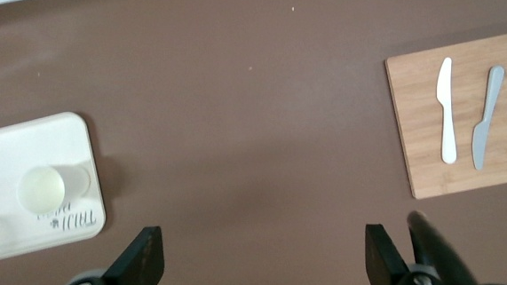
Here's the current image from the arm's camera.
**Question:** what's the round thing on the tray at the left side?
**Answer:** it's a cup.

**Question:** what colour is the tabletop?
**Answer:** the tabletop is brown.

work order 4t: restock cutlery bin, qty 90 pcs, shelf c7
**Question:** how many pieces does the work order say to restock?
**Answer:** it says to restock 90 pcs.

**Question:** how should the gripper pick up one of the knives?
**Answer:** pinch it gently across the handle

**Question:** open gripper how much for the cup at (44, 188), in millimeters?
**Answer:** approximately 65 mm

